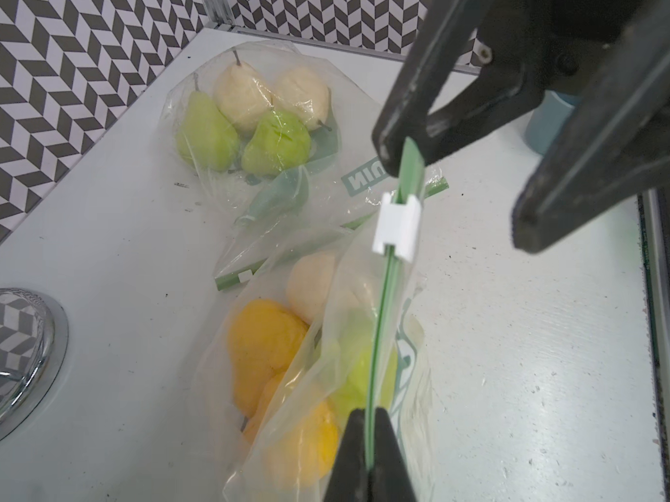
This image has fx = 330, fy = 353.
The span of the green pear @ (207, 138) from edge to edge is 69 millimetres.
